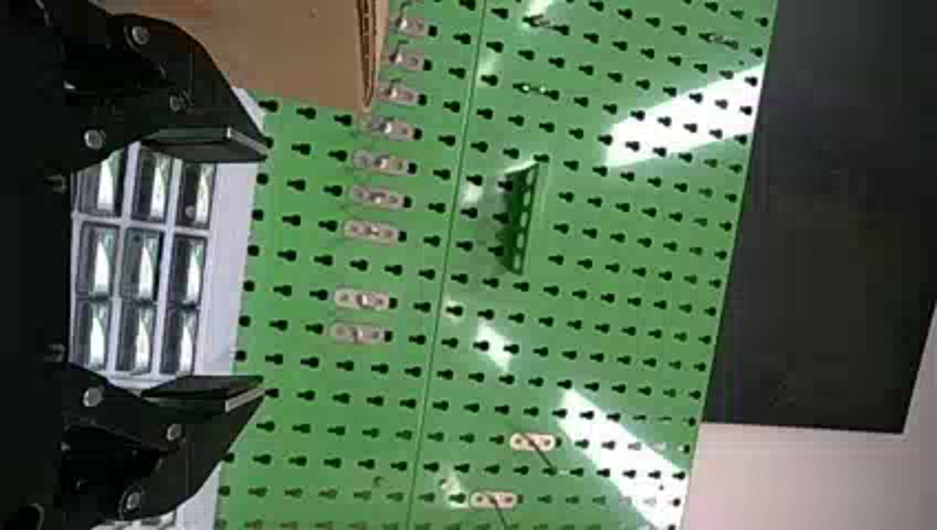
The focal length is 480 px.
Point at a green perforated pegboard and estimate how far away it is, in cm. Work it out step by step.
Position in the image: (551, 272)
Endpoints: (255, 237), (723, 287)
Size in pixels = sqrt((723 - 255)^2 + (287 - 237)^2) = 471 px
True size ≈ 79.2 cm
Distance from the camera = focal length * true size / size in pixels = 480 * 79.2 / 471 = 80.7 cm
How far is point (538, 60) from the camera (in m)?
0.756
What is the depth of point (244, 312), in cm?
69.0
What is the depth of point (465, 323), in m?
0.763
